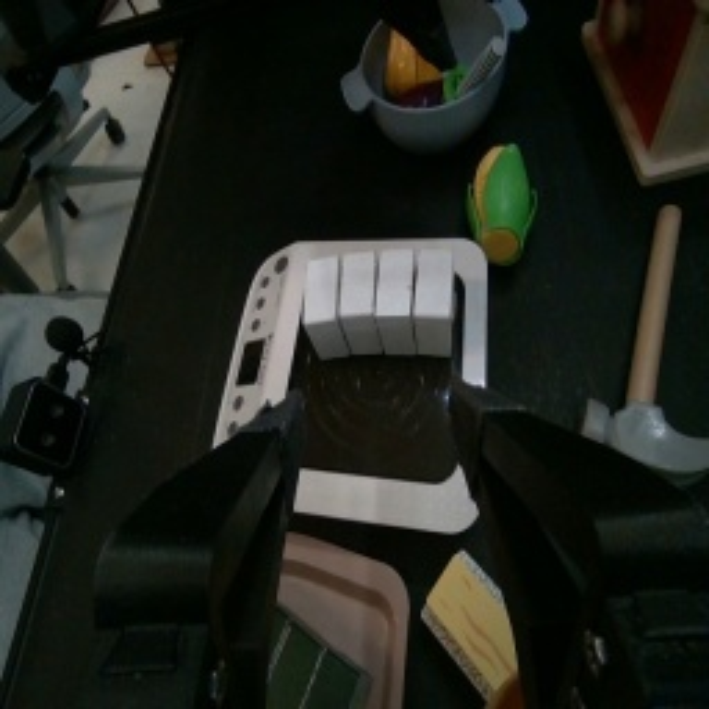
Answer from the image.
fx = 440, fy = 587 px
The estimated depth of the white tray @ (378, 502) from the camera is 25 centimetres.
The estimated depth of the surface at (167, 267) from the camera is 41 centimetres.
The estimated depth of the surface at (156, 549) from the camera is 7 centimetres.
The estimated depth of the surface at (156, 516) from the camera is 8 centimetres.
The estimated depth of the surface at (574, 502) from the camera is 8 centimetres.
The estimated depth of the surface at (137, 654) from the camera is 7 centimetres.
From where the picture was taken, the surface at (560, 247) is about 33 centimetres away.
